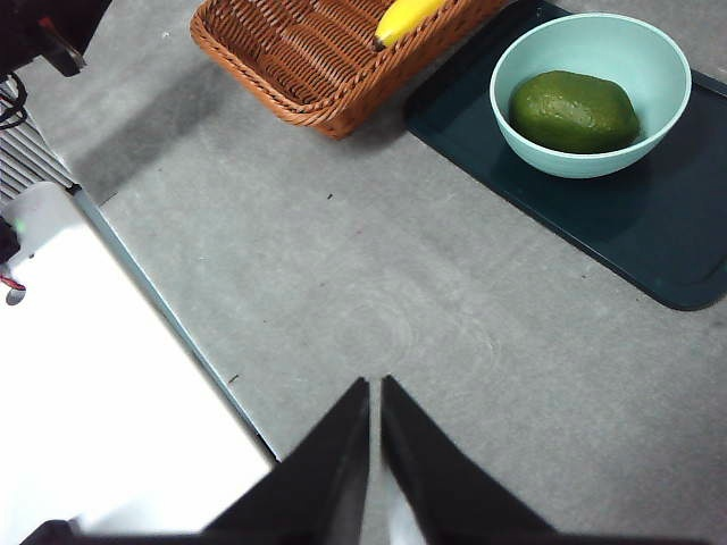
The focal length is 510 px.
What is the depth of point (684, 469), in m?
0.28
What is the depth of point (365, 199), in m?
0.40
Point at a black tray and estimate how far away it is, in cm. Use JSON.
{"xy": [650, 220], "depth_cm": 33.9}
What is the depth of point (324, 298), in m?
0.38
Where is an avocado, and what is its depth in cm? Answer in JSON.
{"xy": [569, 112], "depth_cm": 33.1}
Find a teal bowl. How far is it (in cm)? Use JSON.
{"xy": [621, 50], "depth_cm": 35.5}
